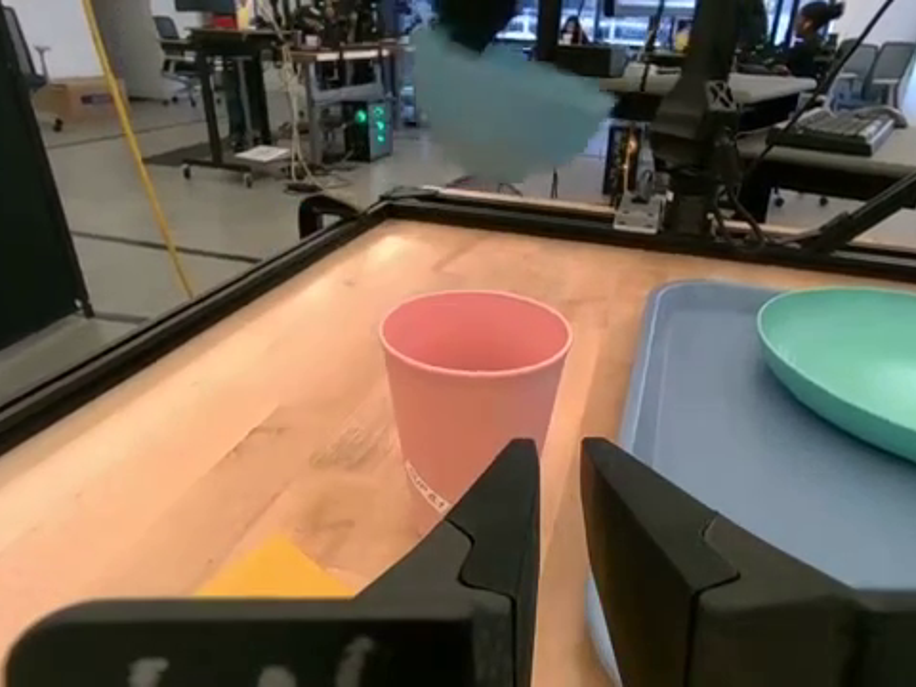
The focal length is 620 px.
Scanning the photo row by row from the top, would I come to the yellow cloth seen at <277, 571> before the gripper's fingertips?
no
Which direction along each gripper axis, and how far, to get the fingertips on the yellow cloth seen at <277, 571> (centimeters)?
10.3 to the left, 12.0 down, 11.4 forward
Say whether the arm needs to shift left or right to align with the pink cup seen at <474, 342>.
left
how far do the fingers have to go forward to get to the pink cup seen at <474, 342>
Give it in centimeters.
18.5
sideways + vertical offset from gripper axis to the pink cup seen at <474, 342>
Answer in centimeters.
2.2 to the left, 4.3 down
